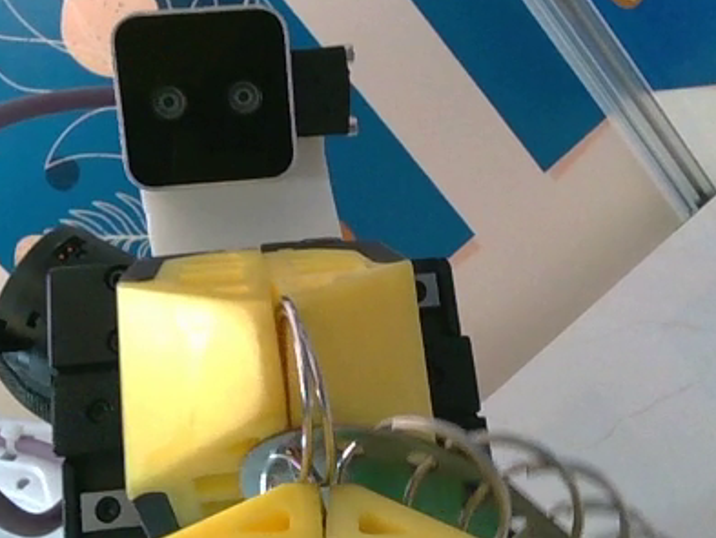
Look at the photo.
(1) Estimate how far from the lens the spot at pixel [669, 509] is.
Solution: About 0.526 metres
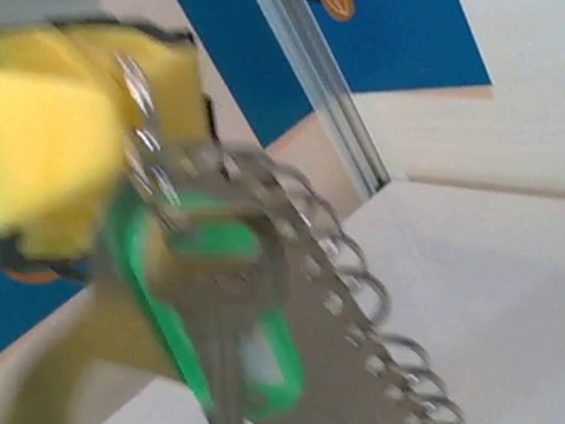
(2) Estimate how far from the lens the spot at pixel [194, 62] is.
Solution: About 0.146 metres
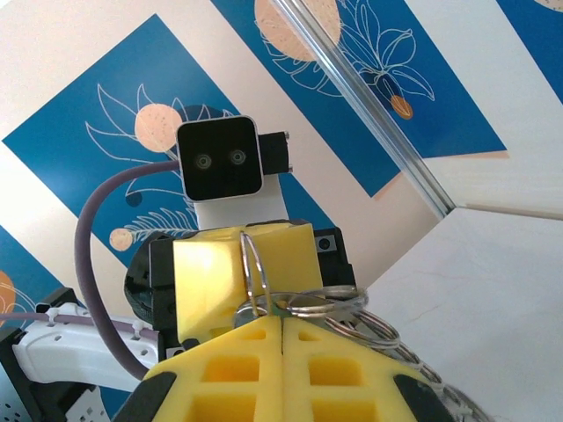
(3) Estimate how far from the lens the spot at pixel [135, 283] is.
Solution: About 0.246 metres
